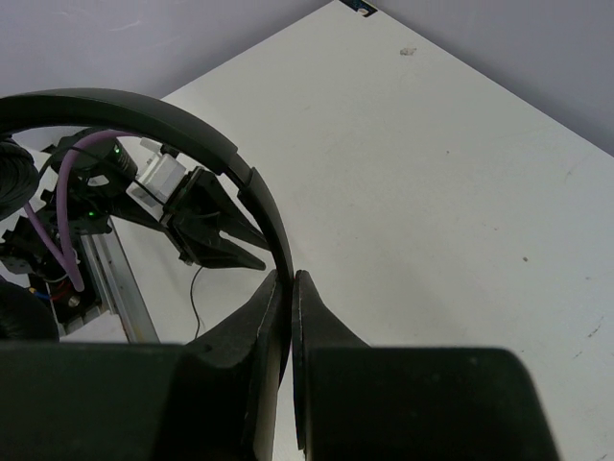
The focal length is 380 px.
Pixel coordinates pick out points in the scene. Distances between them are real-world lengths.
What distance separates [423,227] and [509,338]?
0.607ft

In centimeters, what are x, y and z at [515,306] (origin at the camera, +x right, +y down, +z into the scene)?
(26.4, 8.9, 47.3)

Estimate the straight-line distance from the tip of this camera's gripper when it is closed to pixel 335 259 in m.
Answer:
0.406

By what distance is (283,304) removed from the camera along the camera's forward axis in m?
0.104

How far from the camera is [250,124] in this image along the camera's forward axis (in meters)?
0.724

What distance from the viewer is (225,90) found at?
31.04 inches

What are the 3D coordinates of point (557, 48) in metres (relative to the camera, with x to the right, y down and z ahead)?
(0.365, -0.273, 0.541)

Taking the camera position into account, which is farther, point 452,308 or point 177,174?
point 452,308

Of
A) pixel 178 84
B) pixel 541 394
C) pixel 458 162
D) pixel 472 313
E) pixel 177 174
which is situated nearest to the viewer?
pixel 177 174

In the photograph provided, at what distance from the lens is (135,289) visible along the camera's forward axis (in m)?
0.595

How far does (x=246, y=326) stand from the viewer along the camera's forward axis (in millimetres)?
89

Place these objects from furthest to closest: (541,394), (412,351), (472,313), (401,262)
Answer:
1. (401,262)
2. (472,313)
3. (541,394)
4. (412,351)

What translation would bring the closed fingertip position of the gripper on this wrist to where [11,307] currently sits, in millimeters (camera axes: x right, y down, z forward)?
(-128, 16, 19)

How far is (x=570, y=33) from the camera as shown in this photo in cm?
51.4

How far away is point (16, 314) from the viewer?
0.553ft

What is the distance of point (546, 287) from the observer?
47.7 cm

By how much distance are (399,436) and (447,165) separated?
0.618 m

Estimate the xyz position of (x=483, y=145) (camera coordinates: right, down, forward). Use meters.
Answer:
(0.282, -0.146, 0.599)

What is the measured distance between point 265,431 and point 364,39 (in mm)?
854

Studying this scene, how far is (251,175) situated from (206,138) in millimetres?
18

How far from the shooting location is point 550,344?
44.5 centimetres

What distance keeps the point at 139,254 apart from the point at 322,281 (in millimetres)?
316

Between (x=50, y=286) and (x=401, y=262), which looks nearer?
(x=401, y=262)

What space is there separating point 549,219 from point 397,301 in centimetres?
24.3

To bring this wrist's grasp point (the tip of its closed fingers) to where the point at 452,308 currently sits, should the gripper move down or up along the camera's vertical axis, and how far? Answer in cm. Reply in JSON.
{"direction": "down", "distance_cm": 7.8}

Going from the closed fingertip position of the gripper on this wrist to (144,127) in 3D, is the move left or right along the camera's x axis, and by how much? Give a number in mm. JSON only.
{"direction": "left", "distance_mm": 40}

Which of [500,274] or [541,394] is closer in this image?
[541,394]
